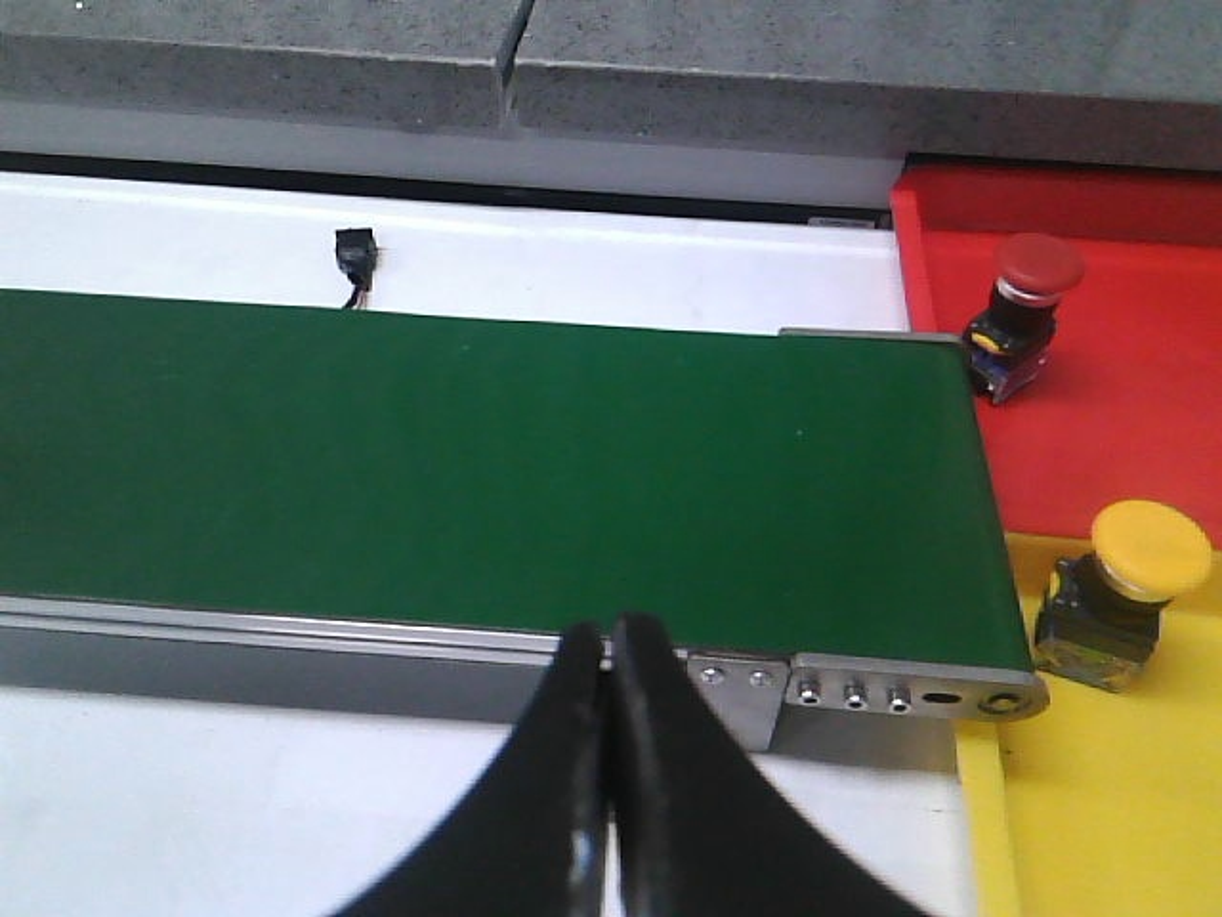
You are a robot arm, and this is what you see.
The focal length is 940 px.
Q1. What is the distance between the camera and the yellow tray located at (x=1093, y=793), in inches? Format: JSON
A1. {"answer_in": 13.3}

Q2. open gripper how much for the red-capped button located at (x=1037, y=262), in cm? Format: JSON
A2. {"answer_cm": 3.6}

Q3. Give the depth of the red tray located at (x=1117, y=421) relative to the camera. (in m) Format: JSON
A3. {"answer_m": 0.453}

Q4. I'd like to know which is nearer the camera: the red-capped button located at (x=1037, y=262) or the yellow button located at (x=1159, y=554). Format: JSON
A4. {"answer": "yellow button"}

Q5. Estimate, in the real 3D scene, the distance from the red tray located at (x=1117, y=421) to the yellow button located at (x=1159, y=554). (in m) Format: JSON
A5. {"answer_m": 0.158}

